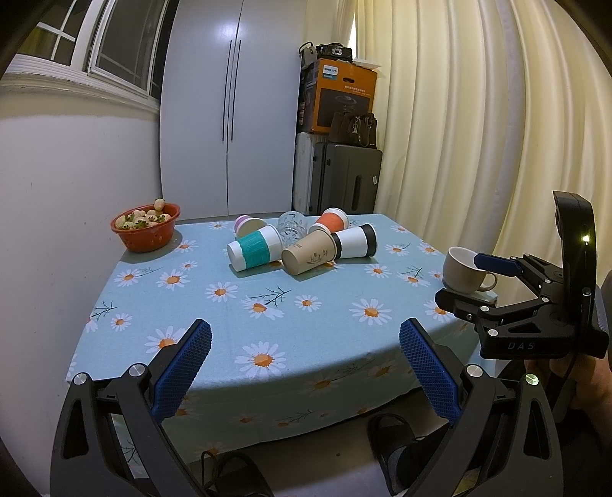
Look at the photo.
Question: Would a gripper nudging the beige ceramic mug straight to the image's vertical midline push it left or right? Format: JSON
Answer: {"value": "left"}

Question: If the tan cup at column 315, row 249 is towed to the right on screen, is it being pulled toward the beige ceramic mug? Format: JSON
Answer: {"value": "yes"}

